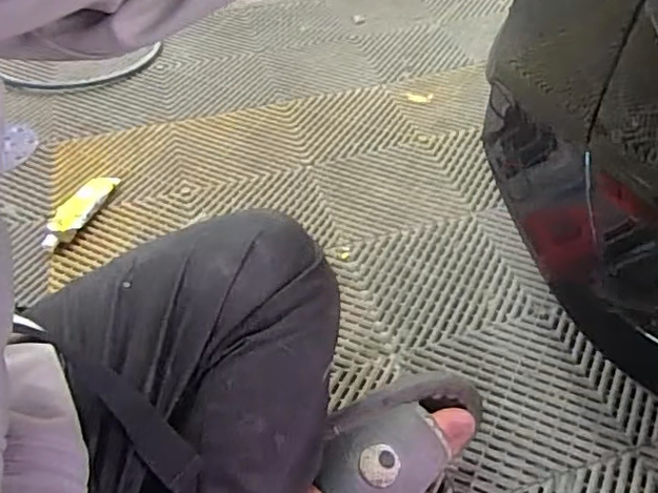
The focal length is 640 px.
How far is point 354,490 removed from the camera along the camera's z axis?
0.589m

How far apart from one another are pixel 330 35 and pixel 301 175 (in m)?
0.476

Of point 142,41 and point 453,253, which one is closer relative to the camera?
point 142,41

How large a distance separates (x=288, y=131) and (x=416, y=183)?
0.849 feet

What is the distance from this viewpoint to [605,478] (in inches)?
26.69

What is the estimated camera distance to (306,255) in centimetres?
57.7

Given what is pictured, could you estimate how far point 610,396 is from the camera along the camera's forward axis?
0.750m

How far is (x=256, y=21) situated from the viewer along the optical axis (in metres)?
1.416

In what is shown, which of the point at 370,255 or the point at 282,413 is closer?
the point at 282,413

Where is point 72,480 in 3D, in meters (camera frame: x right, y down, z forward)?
(-0.150, 0.137, 0.383)

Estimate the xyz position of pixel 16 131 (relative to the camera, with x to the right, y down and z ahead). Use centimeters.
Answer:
(-51.7, -19.0, 109.5)

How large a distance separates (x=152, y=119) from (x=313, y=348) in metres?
0.724

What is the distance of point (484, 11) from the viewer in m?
1.430

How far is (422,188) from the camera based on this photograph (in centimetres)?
104.6

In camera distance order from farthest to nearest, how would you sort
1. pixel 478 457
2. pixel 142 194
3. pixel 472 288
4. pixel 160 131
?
pixel 160 131, pixel 142 194, pixel 472 288, pixel 478 457

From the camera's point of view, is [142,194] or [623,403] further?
[142,194]

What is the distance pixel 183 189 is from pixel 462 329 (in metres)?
0.494

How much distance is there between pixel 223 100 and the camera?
121.8 centimetres

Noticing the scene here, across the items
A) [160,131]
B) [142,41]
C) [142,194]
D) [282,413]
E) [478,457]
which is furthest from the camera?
[160,131]

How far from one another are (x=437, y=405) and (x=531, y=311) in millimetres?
286

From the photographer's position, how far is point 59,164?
1.053 meters

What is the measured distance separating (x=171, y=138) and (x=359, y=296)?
0.472 metres

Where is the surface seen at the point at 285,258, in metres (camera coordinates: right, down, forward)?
(-0.037, 0.010, 0.561)
